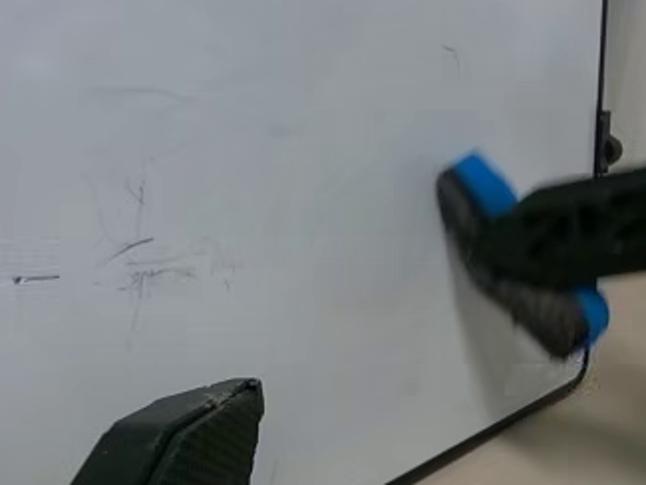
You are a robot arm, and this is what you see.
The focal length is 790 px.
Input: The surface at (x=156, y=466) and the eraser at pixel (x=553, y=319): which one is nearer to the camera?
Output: The surface at (x=156, y=466).
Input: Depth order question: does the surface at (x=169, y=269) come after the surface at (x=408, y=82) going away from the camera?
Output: No.
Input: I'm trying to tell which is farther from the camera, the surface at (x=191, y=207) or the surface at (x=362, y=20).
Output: The surface at (x=362, y=20).
